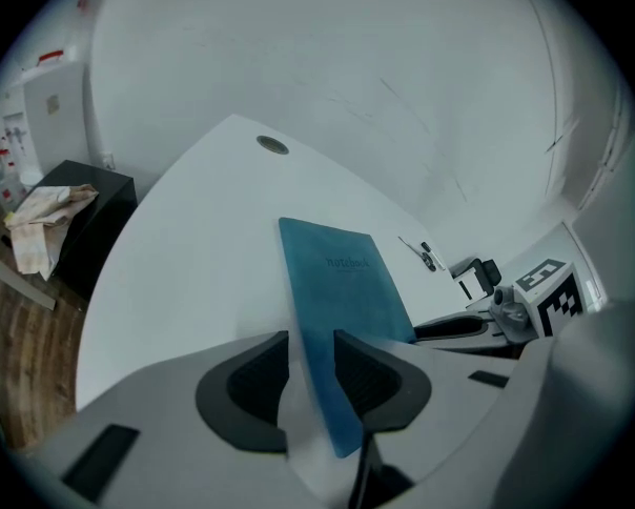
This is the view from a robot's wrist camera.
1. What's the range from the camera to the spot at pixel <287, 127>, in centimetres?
46.3 cm
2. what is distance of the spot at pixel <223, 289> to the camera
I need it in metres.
0.104 m
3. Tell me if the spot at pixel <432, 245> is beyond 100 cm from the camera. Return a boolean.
False
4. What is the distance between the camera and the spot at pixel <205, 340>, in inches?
3.2 in
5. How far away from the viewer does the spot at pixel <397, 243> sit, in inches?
13.9 in
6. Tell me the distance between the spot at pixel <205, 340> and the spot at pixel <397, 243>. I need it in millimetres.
385 mm
